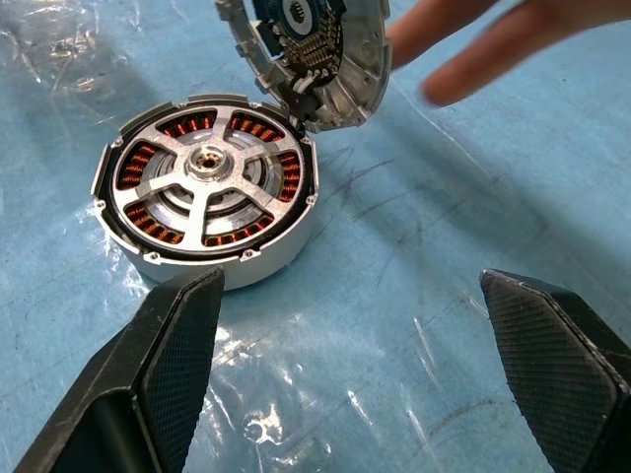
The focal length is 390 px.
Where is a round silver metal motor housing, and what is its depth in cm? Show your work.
Pixel: (204, 184)
Opposite edges: (96, 176), (315, 201)
Apparent size = √((315 - 96)² + (201 - 176)²) = 220 px
Actual size ≈ 9.1 cm
Depth = focal length · actual size / apparent size = 390 · 9.1 / 220 = 16.1 cm
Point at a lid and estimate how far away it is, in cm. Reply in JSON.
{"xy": [316, 53], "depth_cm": 15.1}
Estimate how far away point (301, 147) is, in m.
0.176
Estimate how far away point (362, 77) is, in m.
0.143
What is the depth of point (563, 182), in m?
0.211
